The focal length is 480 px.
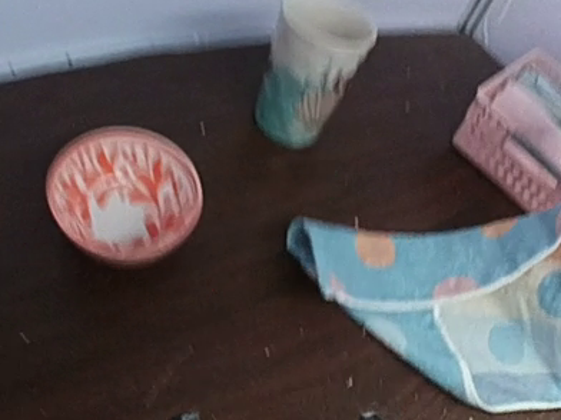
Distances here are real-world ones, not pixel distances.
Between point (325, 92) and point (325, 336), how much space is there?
0.218m

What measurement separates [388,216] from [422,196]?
6.2 cm

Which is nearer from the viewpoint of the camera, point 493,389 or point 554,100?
point 493,389

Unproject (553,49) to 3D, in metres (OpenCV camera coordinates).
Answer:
(0.505, -0.291, 0.759)

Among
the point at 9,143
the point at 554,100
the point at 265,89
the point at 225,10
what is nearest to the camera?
the point at 9,143

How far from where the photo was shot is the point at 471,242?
0.462 m

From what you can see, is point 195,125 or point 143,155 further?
point 195,125

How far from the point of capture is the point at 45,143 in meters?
0.412

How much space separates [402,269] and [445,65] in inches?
17.00

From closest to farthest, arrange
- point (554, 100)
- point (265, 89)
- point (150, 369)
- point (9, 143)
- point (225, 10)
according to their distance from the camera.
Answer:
point (150, 369)
point (9, 143)
point (265, 89)
point (225, 10)
point (554, 100)

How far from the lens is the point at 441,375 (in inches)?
15.06

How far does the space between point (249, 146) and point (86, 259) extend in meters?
0.203

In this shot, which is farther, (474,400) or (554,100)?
(554,100)

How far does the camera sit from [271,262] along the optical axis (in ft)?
1.337

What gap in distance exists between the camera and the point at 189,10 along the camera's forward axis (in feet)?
1.788

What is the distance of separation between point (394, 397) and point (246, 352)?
0.125 meters

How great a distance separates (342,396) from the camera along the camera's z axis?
351mm

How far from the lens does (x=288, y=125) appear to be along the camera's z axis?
472 millimetres

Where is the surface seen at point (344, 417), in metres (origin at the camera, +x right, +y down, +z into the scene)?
(0.048, 0.158, 0.341)

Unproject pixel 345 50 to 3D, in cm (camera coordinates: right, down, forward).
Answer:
(5.6, -13.6, 39.3)

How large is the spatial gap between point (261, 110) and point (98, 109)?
0.549 feet

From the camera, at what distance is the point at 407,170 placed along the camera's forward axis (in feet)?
1.735

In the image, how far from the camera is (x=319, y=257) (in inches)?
15.62
